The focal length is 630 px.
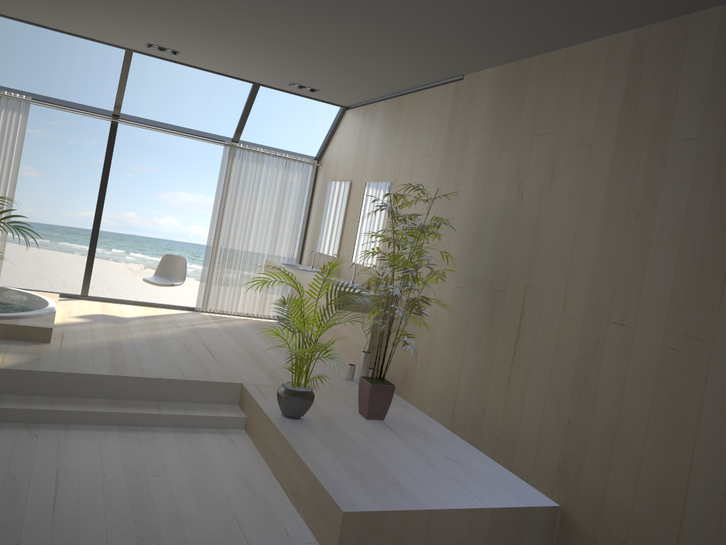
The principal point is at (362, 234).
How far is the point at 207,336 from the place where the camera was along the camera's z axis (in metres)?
6.34

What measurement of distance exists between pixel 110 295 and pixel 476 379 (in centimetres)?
1458

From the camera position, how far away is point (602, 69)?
150 inches

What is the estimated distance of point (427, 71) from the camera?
17.4ft

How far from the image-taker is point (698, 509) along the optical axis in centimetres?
282

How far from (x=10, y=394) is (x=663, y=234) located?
4178mm

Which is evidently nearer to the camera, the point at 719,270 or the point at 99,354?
the point at 719,270

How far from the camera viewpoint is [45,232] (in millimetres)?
16057

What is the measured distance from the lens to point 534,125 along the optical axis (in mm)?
4301

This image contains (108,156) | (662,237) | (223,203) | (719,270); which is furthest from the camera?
(223,203)

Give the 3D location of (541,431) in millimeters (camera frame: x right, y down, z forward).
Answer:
(1074, 1182, 3782)

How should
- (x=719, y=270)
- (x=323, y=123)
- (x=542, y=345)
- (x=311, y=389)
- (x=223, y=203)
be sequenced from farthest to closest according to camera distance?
(x=323, y=123)
(x=223, y=203)
(x=311, y=389)
(x=542, y=345)
(x=719, y=270)

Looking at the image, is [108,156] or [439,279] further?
[108,156]

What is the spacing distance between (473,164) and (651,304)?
2.00 m

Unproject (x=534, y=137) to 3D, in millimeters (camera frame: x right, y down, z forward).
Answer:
(1168, -665, 4282)

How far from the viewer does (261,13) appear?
4.56m

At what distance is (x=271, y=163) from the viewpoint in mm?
7787

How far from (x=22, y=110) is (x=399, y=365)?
15.7 ft

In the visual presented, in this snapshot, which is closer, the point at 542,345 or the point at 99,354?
the point at 542,345

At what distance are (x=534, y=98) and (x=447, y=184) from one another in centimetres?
112

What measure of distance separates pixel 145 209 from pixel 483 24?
14674 mm

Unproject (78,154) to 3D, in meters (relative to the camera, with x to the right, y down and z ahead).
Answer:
(-7.38, -2.08, 16.27)

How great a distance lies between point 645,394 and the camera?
3168mm
